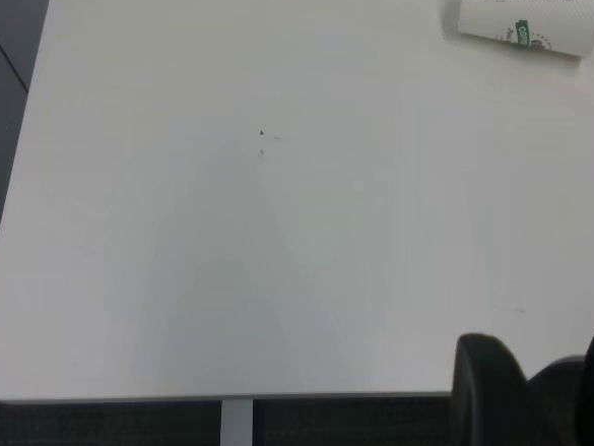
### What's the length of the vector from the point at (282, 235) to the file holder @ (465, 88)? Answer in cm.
Can't see any file holder

### The point at (291, 294) closer than the point at (433, 78)? Return a boolean.
True

### Compare the depth of the point at (239, 366) and the point at (542, 60); which is closer to the camera?
point at (239, 366)

### Would you say the cup sits under 28 centimetres away from the camera? Return a boolean.
False

